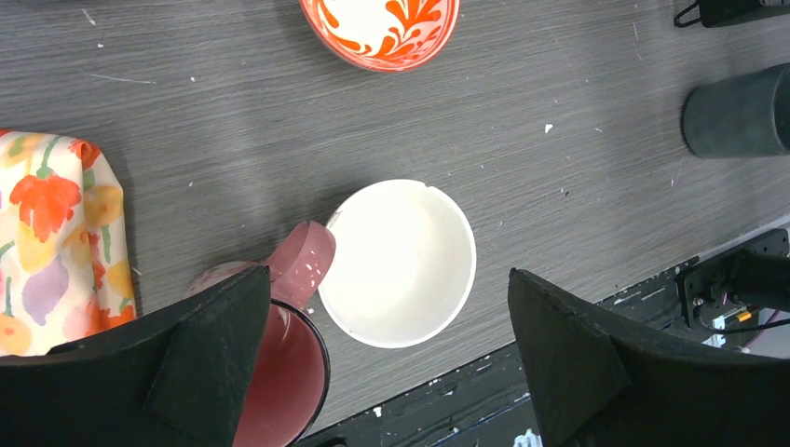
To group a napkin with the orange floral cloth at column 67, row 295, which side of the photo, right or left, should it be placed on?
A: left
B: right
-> A
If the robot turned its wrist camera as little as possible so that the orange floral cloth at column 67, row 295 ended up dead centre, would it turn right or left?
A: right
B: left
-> B
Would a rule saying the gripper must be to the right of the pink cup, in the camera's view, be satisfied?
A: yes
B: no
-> A
